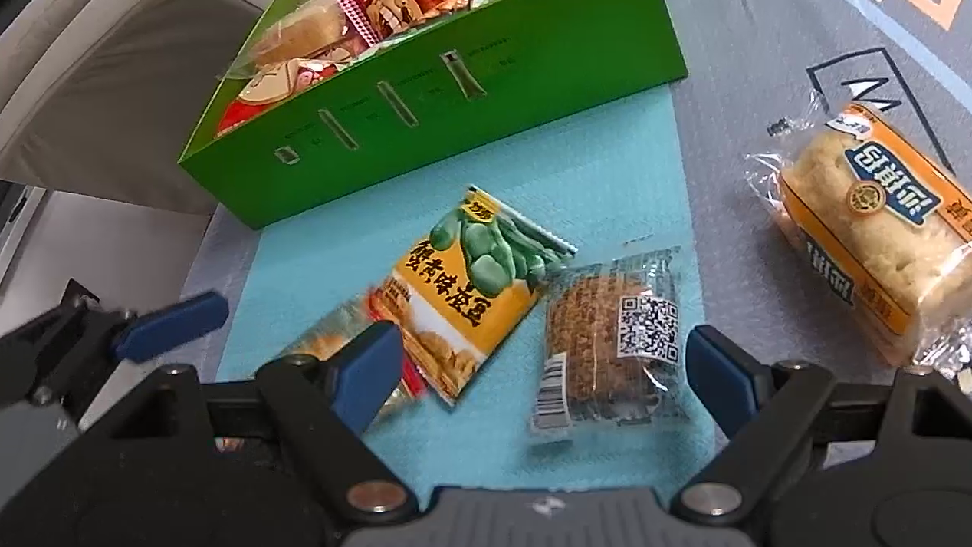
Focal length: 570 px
the QR label located at column 646, row 317_width - 1.9 cm.
the QR label located at column 646, row 317 camera depth - 16.8 cm.
point-to-point distance the yellow packet located at column 471, row 279–the green box located at column 582, row 40 - 11.0 cm.
distance from camera to the green box located at column 582, row 40 - 23.6 cm.
